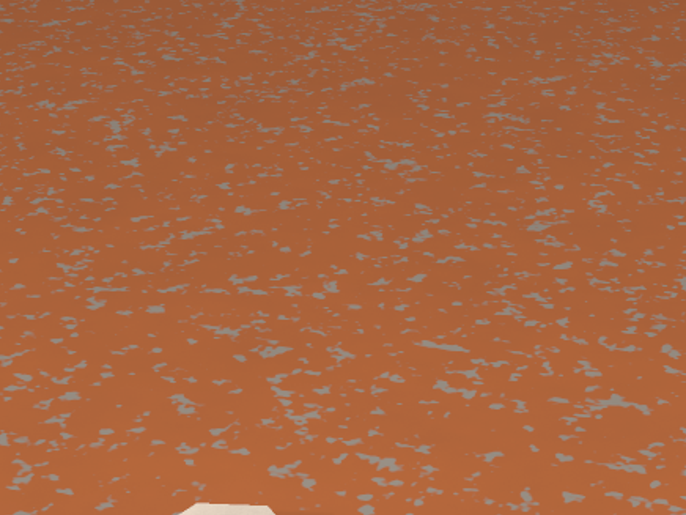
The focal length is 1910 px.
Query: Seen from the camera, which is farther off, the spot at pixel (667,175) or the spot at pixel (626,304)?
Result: the spot at pixel (667,175)
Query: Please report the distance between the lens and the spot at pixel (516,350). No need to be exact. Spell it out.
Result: thirty inches
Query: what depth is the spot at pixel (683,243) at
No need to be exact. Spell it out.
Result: thirty-five inches
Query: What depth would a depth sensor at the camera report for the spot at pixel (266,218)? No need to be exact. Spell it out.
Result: thirty-six inches
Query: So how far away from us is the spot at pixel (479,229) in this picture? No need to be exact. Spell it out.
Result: thirty-five inches
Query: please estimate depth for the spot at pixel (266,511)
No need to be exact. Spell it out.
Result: twenty-three inches
